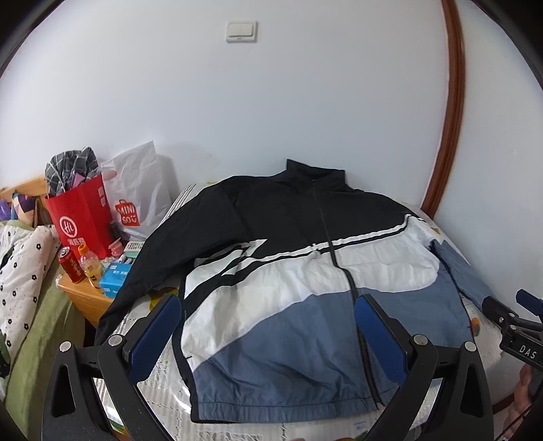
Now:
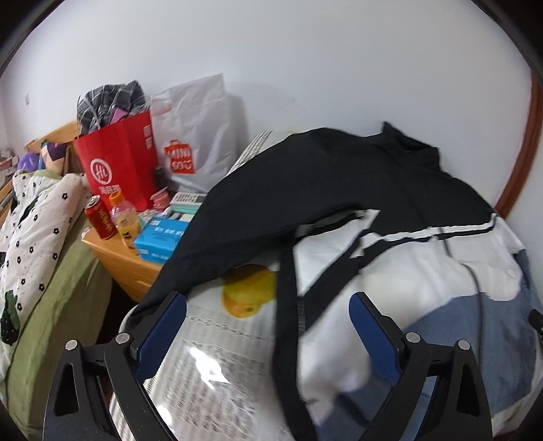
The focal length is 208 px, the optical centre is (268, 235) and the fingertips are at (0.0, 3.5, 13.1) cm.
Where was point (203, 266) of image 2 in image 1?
[137, 288]
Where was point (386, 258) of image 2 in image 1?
[255, 273]
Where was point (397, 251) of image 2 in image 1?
[267, 267]
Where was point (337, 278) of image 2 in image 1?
[206, 289]
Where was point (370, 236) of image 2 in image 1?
[248, 260]
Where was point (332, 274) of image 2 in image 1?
[203, 287]
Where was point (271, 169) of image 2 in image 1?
[183, 221]
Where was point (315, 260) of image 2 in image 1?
[197, 279]
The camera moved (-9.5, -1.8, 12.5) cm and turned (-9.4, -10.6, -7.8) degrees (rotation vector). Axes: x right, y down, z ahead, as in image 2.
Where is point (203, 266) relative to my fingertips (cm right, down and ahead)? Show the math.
Match in image 1: (137, 288)
Lens distortion: too large to triangulate
Depth by eye ≈ 18.6 cm
Right of the camera ≈ -6.1 cm
Down from the camera ≈ 2.9 cm
From the fingertips = (right, down, depth) − fingertips = (-6.1, 2.9, 18.6) − (0.0, 3.5, 13.1) = (-6.1, -0.6, 5.5) cm
Between the fingers? no
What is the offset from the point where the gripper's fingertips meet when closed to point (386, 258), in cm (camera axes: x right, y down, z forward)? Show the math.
Match in image 1: (255, 273)
Lens distortion: too large to triangulate
Depth by eye ≈ 19.8 cm
Right of the camera ≈ 12.7 cm
Down from the camera ≈ 2.5 cm
From the fingertips = (right, down, depth) − fingertips = (12.7, 2.5, 19.8) − (0.0, 3.5, 13.1) = (12.7, -1.0, 6.7) cm
Between the fingers? no
